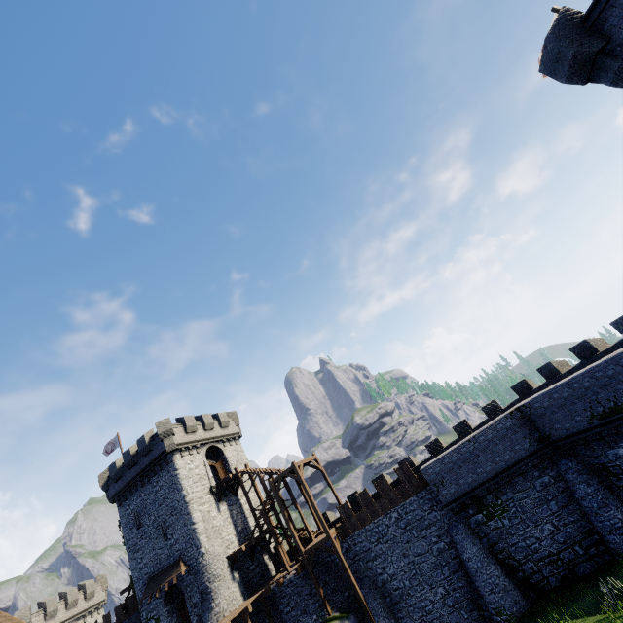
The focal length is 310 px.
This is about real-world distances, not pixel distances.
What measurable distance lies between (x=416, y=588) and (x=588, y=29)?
1232 inches

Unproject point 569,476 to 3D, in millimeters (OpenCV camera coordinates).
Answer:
(15647, 9990, 18859)

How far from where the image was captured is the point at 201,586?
84.4ft

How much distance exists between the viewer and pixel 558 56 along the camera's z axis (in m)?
11.1

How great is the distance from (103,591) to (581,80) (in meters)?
67.9

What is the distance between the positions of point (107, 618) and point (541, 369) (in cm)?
4915

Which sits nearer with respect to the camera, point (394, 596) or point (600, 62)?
point (600, 62)

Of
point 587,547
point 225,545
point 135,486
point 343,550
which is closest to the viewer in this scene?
point 587,547

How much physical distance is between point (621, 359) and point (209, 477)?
33.8m

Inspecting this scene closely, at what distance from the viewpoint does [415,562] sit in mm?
22375

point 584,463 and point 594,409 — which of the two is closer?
point 594,409

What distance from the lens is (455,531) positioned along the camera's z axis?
2127cm

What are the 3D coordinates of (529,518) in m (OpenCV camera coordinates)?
(13.95, 13.26, 19.97)

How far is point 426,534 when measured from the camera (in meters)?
22.4

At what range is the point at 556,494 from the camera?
771 inches

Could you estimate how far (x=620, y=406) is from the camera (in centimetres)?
1602

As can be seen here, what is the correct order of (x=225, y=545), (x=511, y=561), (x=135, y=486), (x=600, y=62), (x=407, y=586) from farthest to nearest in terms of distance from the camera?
(x=135, y=486) → (x=225, y=545) → (x=407, y=586) → (x=511, y=561) → (x=600, y=62)

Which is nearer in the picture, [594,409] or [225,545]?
[594,409]

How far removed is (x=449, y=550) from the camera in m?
21.6

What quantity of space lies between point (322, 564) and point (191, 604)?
11.7 meters

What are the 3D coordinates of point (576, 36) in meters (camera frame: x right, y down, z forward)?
(9.01, -9.35, 10.59)

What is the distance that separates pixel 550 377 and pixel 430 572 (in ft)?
53.5

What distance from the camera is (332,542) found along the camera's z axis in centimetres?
2412
